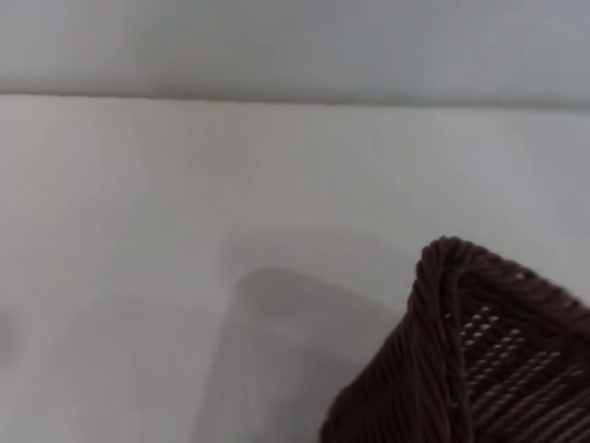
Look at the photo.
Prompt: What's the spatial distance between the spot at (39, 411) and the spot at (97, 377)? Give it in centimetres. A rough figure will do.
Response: That's roughly 3 centimetres.

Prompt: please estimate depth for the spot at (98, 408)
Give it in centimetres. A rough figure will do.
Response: 25 centimetres from the camera.

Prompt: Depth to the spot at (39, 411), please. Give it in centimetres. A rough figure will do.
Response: It's 24 centimetres away.

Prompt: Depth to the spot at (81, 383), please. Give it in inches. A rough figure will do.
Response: Roughly 10 inches.

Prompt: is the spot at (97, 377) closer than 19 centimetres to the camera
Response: nope

